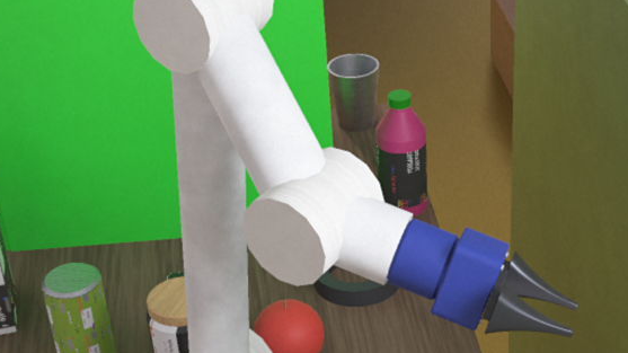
1. Find out if the bottle at (401, 155) is farther than 3.4 m from the camera
(yes/no)
no
2. What is the depth value of the cup at (354, 90) in metres? A rough figure will do.
~1.9 m
3. Can you tell how far the can at (79, 319) is from the camera in metres? A rough figure will do.
~1.4 m
4. Depth order question: does the point at (229, 212) come after the point at (377, 107) going away from the camera? (yes/no)
no
5. Is the point at (188, 252) nearer to the camera than the point at (159, 74), or the other way round?
the point at (188, 252)
6. Guess how far the point at (123, 51) is from the lens. Measure in metres. A rough figure will do.
~1.6 m
7. Is distance camera to the point at (42, 252) smaller than 3.3 m? (yes/no)
yes
8. how far away is the point at (398, 298) from the camera in this shot
Measure in metres. A rough figure will do.
~1.6 m
